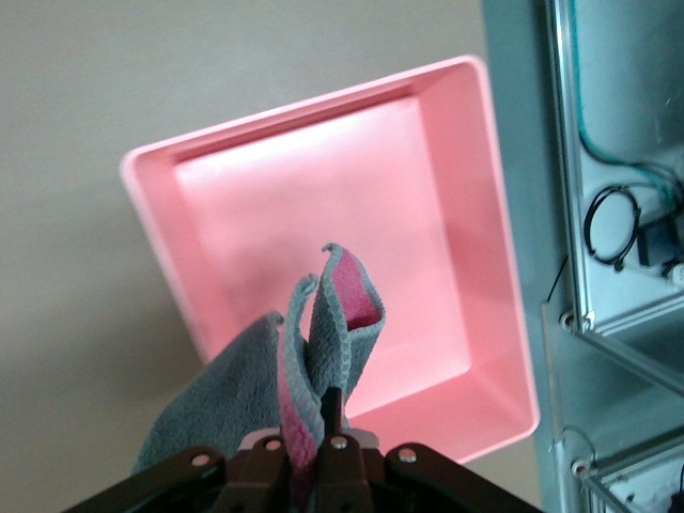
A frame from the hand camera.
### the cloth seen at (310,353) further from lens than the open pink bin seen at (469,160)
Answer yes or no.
No

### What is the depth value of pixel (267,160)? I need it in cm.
Approx. 35.5 centimetres

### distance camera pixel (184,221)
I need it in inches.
Approx. 12.9 inches

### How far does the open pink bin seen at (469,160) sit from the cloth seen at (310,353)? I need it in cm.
Approx. 23.6 centimetres

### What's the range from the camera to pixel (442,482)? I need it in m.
Approx. 0.098 metres

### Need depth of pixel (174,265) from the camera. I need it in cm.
Approx. 27.2 centimetres

